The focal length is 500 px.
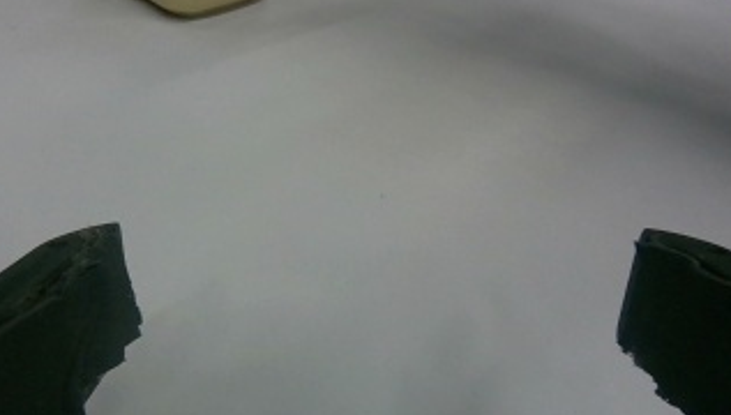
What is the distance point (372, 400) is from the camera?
0.153 meters

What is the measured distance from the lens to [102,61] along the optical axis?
0.829 ft

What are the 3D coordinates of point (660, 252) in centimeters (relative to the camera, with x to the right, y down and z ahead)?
(4.5, 0.7, 8.0)

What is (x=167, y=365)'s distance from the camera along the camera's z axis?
0.483 ft

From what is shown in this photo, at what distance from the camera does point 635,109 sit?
316mm

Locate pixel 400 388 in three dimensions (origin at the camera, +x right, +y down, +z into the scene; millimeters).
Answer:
(11, 57, 158)

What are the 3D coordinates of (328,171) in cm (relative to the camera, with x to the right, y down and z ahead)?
(-1.7, -1.6, 22.4)

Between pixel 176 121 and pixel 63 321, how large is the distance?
0.181m

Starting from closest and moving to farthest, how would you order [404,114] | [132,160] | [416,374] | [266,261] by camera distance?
[416,374] < [266,261] < [132,160] < [404,114]

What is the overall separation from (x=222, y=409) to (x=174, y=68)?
187mm

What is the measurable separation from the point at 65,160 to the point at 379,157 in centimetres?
13.6

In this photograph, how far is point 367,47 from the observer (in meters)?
0.312

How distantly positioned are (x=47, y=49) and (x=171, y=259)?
16.0 cm

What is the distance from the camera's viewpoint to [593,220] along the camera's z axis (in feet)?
0.770

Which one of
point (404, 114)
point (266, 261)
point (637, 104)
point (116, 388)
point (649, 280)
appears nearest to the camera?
point (649, 280)

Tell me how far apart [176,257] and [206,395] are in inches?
2.13

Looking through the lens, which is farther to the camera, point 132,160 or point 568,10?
point 568,10

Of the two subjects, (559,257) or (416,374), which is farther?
(559,257)

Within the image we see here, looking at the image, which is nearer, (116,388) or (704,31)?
(116,388)

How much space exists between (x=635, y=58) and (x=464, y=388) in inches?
12.01

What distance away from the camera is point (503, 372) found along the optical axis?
17.0 centimetres

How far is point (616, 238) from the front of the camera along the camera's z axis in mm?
229

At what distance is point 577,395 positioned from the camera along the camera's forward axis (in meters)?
0.169
